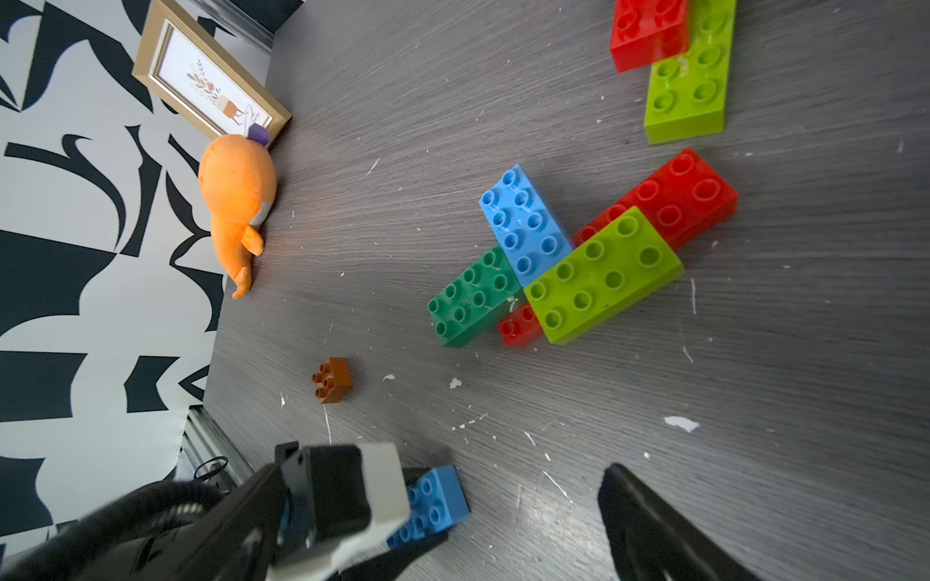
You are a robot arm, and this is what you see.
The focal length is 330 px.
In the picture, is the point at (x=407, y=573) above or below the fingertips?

below

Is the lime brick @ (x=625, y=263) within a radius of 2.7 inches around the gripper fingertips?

no

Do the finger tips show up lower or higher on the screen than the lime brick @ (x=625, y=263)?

lower

